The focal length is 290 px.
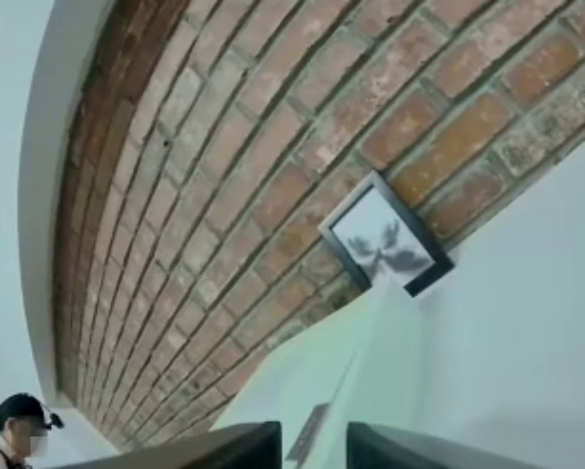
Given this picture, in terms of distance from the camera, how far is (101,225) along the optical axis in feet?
2.108

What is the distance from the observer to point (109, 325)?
784 mm

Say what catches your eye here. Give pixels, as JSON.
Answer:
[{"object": "folder", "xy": [332, 393]}]

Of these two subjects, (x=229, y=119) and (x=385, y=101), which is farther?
(x=229, y=119)

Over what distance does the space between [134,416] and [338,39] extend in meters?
1.393

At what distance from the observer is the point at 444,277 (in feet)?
0.965

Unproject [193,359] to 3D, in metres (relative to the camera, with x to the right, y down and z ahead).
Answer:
(-0.248, 0.299, 0.647)

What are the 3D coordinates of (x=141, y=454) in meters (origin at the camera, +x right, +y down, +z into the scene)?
(-0.043, 0.058, 0.060)

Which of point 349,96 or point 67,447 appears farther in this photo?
point 67,447

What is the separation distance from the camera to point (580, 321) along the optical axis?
114 mm

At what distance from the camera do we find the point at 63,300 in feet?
2.926

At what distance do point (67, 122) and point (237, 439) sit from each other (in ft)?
2.407

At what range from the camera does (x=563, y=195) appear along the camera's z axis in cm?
21.9

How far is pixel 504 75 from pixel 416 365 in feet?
1.087

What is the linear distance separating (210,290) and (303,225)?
24.5 cm

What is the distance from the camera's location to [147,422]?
94.0 cm

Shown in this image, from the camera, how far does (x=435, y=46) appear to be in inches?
11.61

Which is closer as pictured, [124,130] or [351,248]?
[351,248]
